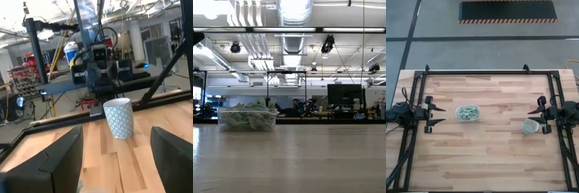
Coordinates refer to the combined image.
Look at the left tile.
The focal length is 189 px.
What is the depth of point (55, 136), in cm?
62.9
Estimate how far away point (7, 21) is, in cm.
381.0
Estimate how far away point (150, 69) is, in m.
1.10
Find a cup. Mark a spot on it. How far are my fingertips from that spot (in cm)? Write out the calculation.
Where the fingertips would meet: at (117, 134), depth: about 11.0 cm
Cup: at (119, 118), depth: about 50.0 cm
Forward = object depth - fingertip depth = 50.0 - 11.0 = 39.0 cm
Right of the fingertips: about 4.0 cm
Down from the fingertips: about 2.5 cm
Straight-line distance = sqrt(forward^2 + right^2 + down^2) = sqrt(39.0^2 + 4.0^2 + 2.5^2) = 39.3 cm
